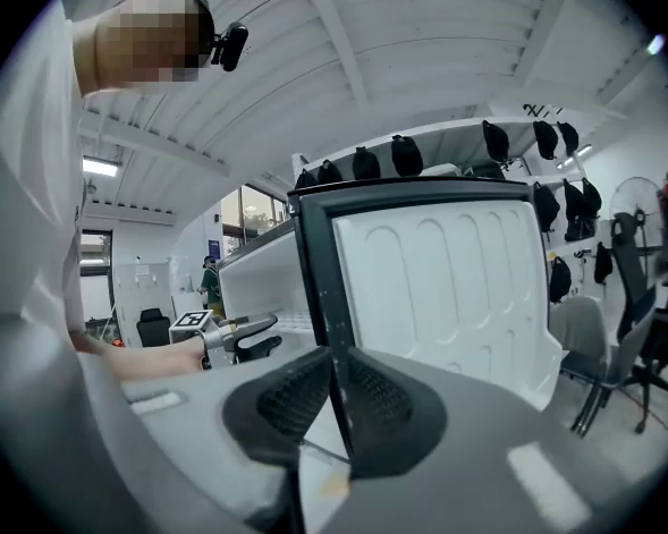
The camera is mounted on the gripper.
What's the camera's distance to the door seen at (x=453, y=293)? Answer in a sentence.
Answer: The distance from the camera to the door seen at (x=453, y=293) is 17.3 cm.
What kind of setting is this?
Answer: It is an indoor room with white walls and a sloped white ceiling, like a workshop or lab.
What distance separates the door seen at (x=453, y=293) from the surface at (x=370, y=111)? Answer in a sentence.
Answer: A straight line from the door seen at (x=453, y=293) to the surface at (x=370, y=111) would be 209.7 cm long.
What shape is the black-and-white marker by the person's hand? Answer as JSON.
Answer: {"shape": "square"}
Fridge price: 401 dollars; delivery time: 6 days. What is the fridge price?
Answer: The fridge price is 401 dollars.
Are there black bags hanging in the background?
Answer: Yes, several black bag-like items are hanging in the background.
